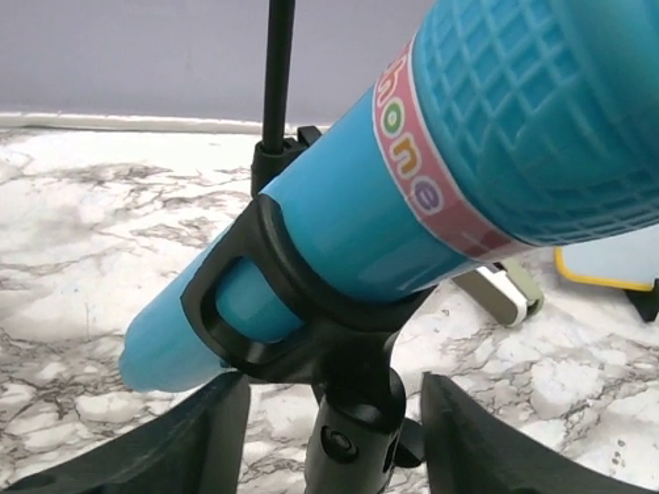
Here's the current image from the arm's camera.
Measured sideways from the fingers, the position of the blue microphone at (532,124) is 0.03 metres to the right.
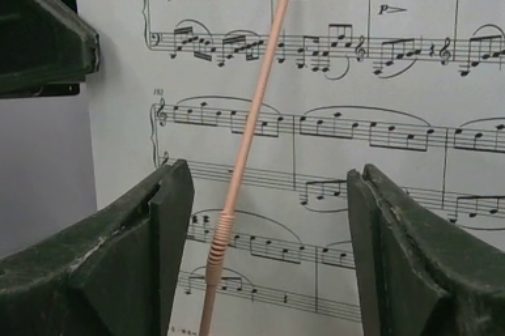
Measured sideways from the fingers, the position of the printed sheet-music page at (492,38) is 0.06 metres to the right.
